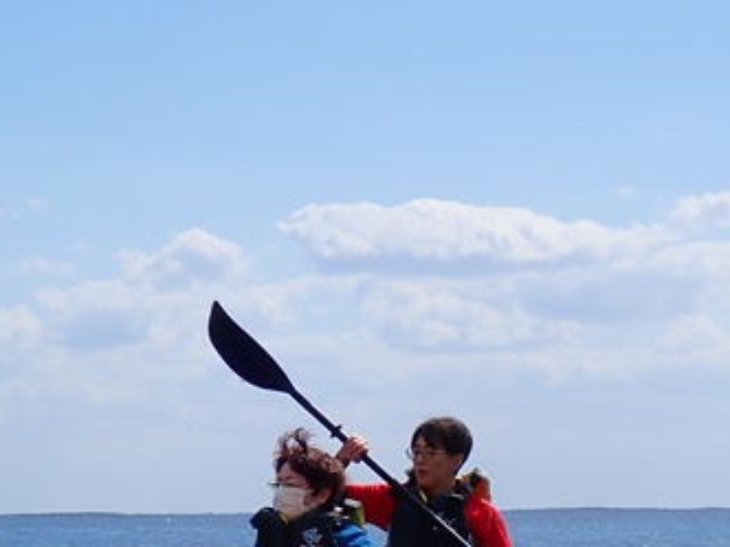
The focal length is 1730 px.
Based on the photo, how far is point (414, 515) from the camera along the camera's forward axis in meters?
11.7

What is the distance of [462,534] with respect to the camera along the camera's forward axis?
1170cm

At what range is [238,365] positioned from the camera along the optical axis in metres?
13.0

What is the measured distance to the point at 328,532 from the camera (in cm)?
1048

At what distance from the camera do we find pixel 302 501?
1049 cm

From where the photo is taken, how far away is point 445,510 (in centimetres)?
1174
